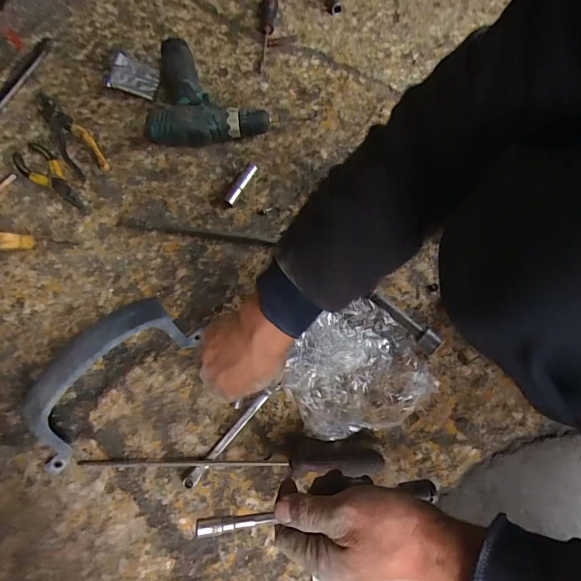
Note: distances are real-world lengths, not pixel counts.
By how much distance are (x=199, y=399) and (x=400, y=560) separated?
11.89 inches

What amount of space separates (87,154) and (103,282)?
0.23 metres

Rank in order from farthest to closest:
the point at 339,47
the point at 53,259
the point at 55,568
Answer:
the point at 339,47, the point at 53,259, the point at 55,568

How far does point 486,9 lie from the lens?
32.26 inches

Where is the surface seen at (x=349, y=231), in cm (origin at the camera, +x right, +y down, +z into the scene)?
(4.9, -4.9, 31.4)

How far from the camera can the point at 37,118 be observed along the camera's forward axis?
647 mm

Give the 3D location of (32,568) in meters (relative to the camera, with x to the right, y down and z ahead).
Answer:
(-0.281, 0.303, 0.414)

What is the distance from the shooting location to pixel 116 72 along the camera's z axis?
664 millimetres

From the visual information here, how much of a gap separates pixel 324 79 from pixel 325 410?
59.0cm

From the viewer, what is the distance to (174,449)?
45.9cm

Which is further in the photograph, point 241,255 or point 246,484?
point 241,255

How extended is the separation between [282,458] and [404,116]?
0.38 metres

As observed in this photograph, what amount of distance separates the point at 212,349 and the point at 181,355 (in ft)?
0.47

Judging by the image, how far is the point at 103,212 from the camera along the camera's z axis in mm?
582

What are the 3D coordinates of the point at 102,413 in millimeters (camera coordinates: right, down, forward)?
(-235, 154, 475)

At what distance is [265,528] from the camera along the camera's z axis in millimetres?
431

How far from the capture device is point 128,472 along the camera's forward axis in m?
0.45

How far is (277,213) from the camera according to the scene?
1.935 ft

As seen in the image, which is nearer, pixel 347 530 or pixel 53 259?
pixel 347 530

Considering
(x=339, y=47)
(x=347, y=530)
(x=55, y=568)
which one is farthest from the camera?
(x=339, y=47)

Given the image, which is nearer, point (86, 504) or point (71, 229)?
point (86, 504)

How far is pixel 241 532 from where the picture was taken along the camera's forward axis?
429mm

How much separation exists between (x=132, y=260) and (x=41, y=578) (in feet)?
1.26
